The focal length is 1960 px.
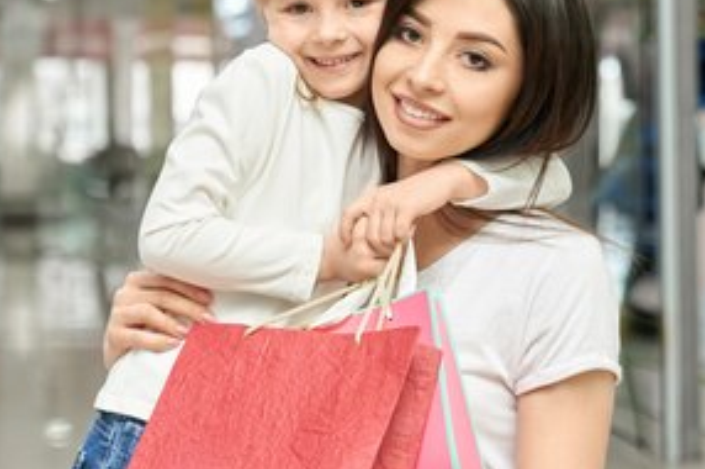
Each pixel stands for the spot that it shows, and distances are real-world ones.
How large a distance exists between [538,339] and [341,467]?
0.74 feet

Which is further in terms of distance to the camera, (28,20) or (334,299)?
(28,20)

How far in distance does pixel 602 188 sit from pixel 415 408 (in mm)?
5361

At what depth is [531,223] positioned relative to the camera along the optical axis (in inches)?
67.6

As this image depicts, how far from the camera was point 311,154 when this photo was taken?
1.87 m

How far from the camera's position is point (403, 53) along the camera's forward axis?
1.70 metres

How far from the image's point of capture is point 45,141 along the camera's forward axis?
22877mm

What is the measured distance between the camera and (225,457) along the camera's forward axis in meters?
1.60

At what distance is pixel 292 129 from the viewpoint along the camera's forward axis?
1860mm

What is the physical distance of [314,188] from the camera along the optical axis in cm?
186

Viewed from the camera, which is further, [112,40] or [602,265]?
[112,40]

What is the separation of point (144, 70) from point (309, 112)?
1468 cm

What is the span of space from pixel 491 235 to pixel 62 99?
65.4 ft

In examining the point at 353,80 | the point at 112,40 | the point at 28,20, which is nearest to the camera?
the point at 353,80

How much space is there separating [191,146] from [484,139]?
0.30 m

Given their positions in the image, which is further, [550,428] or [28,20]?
[28,20]

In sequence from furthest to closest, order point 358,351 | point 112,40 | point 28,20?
point 28,20
point 112,40
point 358,351

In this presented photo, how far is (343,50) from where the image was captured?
6.07 ft

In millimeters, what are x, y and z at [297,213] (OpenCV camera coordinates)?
(-52, -20, 1856)

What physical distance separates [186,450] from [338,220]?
27 centimetres

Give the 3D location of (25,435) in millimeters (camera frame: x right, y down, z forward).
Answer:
(-1076, 663, 6446)

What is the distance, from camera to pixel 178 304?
1.88 m

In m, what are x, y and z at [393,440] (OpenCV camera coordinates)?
(0.03, 0.16, 1.54)
